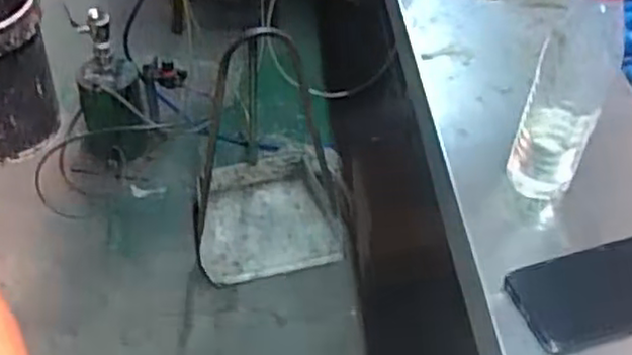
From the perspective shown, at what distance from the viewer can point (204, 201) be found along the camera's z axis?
1.789m

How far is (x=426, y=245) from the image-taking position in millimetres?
1478

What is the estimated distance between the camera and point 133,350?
1510mm

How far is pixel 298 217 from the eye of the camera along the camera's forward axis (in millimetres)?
1826

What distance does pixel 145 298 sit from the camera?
1.585 m

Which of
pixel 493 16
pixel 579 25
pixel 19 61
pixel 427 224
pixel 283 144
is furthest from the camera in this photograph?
pixel 283 144

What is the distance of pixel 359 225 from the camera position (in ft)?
5.269

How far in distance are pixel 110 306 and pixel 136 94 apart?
551 millimetres

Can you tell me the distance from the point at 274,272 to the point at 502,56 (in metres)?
0.916

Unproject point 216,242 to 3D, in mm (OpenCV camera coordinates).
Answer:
(-240, 157, 1688)

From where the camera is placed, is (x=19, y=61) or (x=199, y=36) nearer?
(x=19, y=61)

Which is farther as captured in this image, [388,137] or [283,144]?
[388,137]

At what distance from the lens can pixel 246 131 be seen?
199.0 cm

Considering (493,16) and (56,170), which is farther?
(56,170)

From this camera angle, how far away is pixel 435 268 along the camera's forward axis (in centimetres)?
144.8

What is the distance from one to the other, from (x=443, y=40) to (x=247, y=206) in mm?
1035

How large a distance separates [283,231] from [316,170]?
222mm

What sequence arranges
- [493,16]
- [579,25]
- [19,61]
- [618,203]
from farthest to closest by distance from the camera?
1. [19,61]
2. [493,16]
3. [618,203]
4. [579,25]

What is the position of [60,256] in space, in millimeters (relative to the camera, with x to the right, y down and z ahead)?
(-613, 189, 1660)

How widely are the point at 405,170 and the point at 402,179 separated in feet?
0.185

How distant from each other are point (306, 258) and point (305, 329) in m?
0.216

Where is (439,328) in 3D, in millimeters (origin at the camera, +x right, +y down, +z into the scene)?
(242, 296, 1374)

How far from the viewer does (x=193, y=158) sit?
80.34 inches
